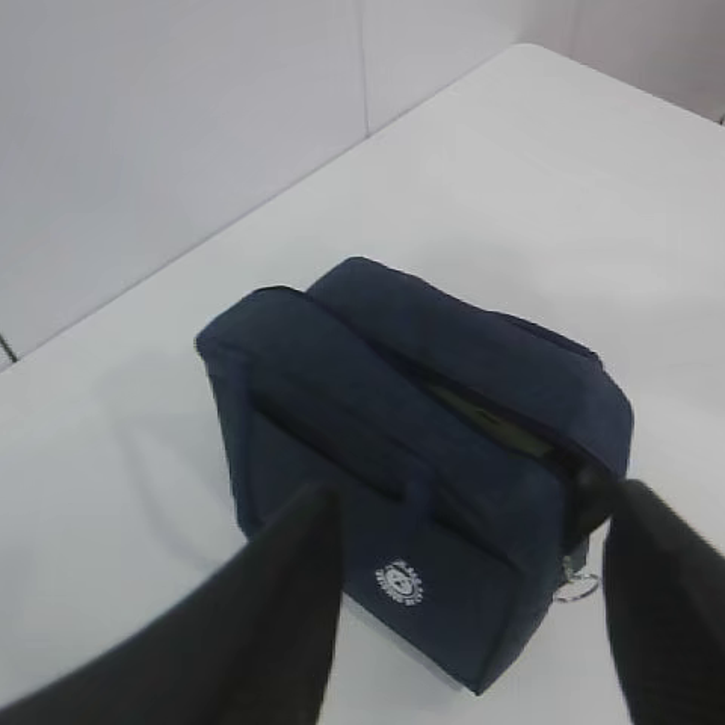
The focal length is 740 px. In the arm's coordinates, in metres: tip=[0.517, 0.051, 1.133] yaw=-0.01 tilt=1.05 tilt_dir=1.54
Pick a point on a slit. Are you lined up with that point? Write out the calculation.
Slit: at (490, 417)
Spot straight below the gripper: below the picture
Gap right in the picture ≈ 0.019 m
Gap up in the picture ≈ 0.152 m
Picture right, in the arm's axes = (cos(yaw), sin(yaw)) = (cos(-0.01), sin(-0.01)) = (1.000, -0.010)
Picture up, in the arm's axes = (-sin(yaw), cos(yaw)) = (0.010, 1.000)
Move = gap right × picture right + gap up × picture up = 0.019 × (1.000, -0.010) + 0.152 × (0.010, 1.000) = (0.021, 0.152) m
Target = tip + move = (0.517, 0.051) + (0.021, 0.152) = (0.538, 0.203) m
Length of the move = √(0.021² + 0.152²) = 0.153 m
Lined up (within 0.02 m)? 0.153 ≥ 0.02, so no
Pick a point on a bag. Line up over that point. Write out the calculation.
Bag: at (413, 438)
Spot straight below the gripper: below the picture
Gap right in the picture ≈ -0.017 m
Gap up in the picture ≈ 0.131 m
Picture right, in the arm's axes = (cos(yaw), sin(yaw)) = (cos(-0.01), sin(-0.01)) = (1.000, -0.010)
Picture up, in the arm's axes = (-sin(yaw), cos(yaw)) = (0.010, 1.000)
Move = gap right × picture right + gap up × picture up = -0.017 × (1.000, -0.010) + 0.131 × (0.010, 1.000) = (-0.016, 0.131) m
Target = tip + move = (0.517, 0.051) + (-0.016, 0.131) = (0.501, 0.182) m
Length of the move = √((-0.016)² + 0.131²) = 0.132 m
Lined up before moving (within 0.02 m)? 0.132 ≥ 0.02, so no
